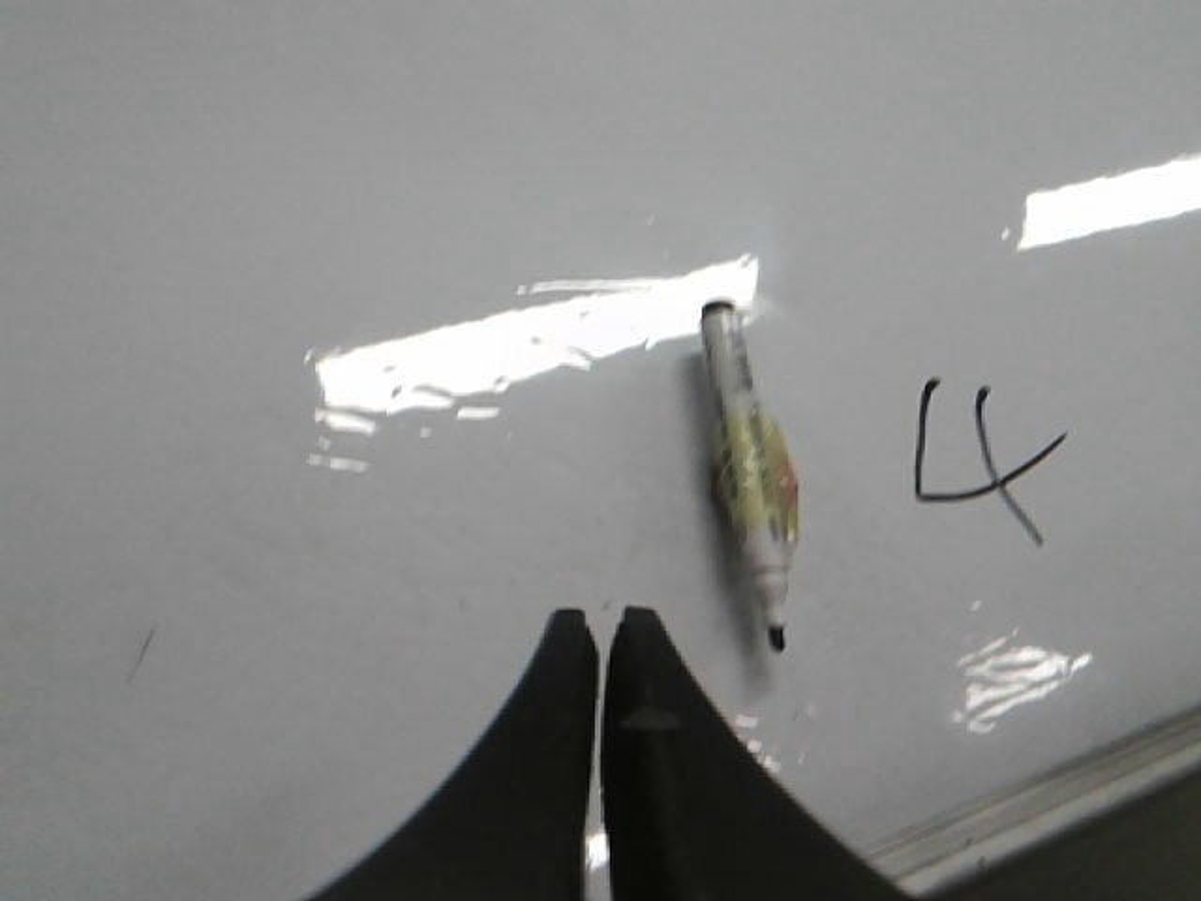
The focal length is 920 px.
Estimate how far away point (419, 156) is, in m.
0.350
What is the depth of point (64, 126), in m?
0.333
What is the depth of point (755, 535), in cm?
29.4
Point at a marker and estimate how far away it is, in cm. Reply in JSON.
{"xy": [757, 479], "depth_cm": 30.2}
